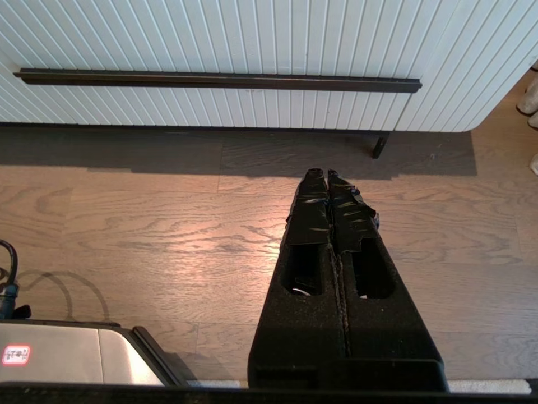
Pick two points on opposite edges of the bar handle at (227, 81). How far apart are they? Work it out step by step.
Real size ≈ 60.0 cm
Opposite edges: (14, 76), (421, 86)
Size in the image = √((421 − 14)² + (86 − 76)²) = 407 px
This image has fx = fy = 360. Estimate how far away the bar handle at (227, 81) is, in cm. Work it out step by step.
Depth = focal length × real size ÷ size in the image = 360 × 60.0 ÷ 407 = 53.1 cm
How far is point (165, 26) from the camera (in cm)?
45.8
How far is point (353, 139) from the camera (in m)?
0.792
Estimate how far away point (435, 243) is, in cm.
70.9
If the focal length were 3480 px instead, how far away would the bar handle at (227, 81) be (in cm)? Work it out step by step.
Depth = focal length × real size ÷ size in the image = 3480 × 60.0 ÷ 407 = 513.0 cm
